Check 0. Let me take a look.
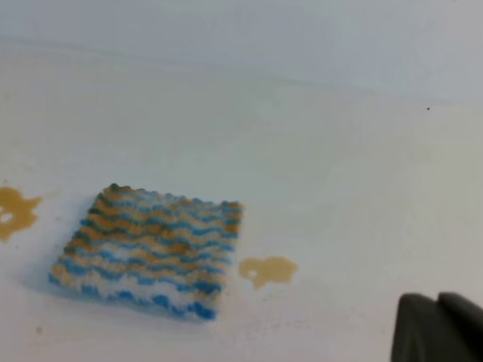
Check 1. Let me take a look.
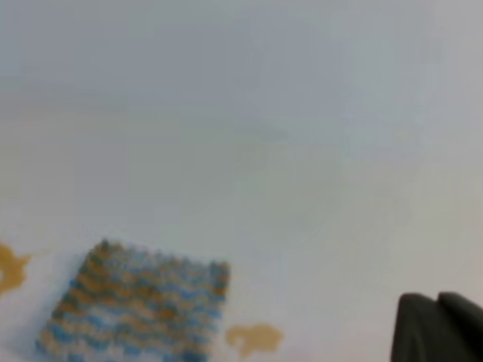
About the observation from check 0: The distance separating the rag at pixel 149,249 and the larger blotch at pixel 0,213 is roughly 0.107 m.
